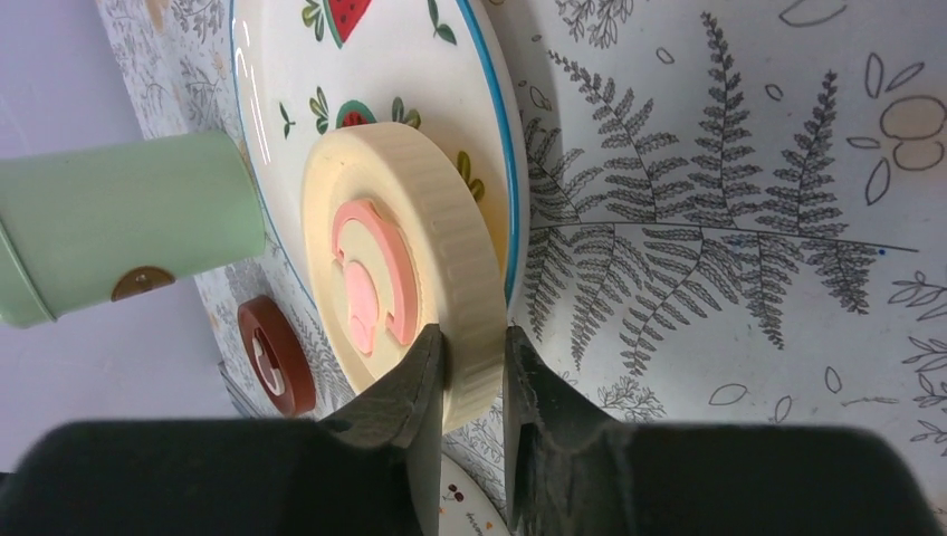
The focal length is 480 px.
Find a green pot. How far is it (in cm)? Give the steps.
Position in the image: (126, 217)
Edge pixels: (114, 147), (135, 294)
Size in the image = sqrt((135 - 114)**2 + (294 - 147)**2) = 148 px
Actual size ~ 9.9 cm
Distance from the camera = focal length * actual size / size in the image = 480 * 9.9 / 148 = 32.1 cm
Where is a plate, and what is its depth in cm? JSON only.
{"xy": [343, 61], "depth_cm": 19.7}
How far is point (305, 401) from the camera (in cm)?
41.5
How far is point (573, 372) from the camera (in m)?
0.171
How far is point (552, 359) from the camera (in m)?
0.177
